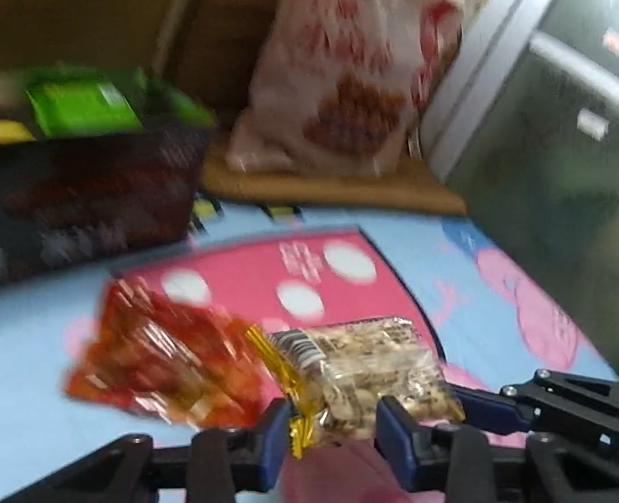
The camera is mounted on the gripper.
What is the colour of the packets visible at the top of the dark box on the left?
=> The packets at the top of the dark box are bright green.
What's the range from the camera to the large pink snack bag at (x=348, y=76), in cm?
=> 35.7 cm.
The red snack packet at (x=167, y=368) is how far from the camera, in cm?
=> 17.8 cm.
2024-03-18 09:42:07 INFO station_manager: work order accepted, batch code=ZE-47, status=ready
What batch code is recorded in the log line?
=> ZE-47
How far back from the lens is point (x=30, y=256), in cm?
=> 19.2 cm.
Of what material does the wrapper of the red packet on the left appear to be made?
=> Shiny, transparent plastic film
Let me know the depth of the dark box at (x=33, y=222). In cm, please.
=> 18.4 cm.
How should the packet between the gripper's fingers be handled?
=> It should be gripped gently, so that the wrapper does not tear and the contents are not crushed.
